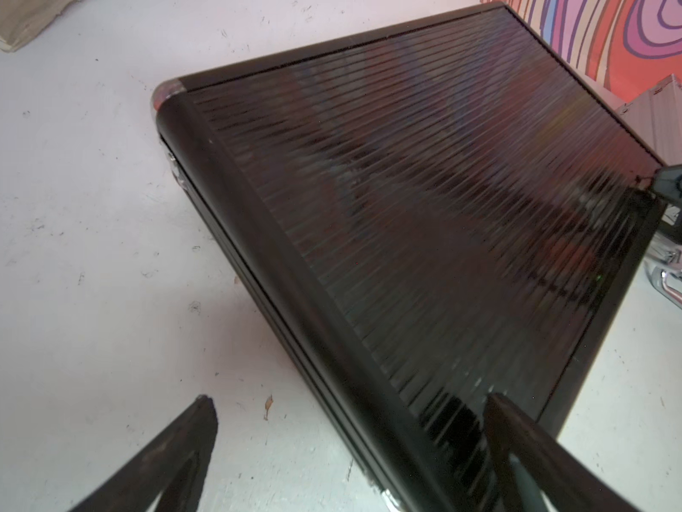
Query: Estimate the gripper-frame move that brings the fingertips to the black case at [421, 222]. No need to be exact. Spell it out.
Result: thirty-four millimetres right, forty-one millimetres up and fifty-eight millimetres forward
